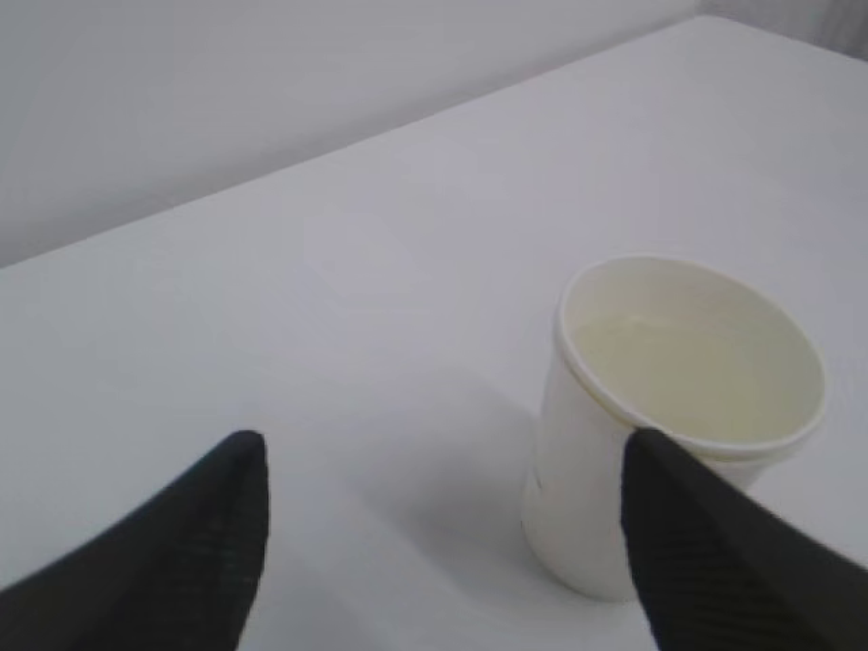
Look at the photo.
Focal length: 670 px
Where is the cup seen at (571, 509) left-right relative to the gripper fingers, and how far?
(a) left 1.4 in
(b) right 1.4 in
(b) right 1.4 in
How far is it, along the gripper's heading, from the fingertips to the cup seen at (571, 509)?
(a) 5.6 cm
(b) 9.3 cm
(a) 5.6 cm
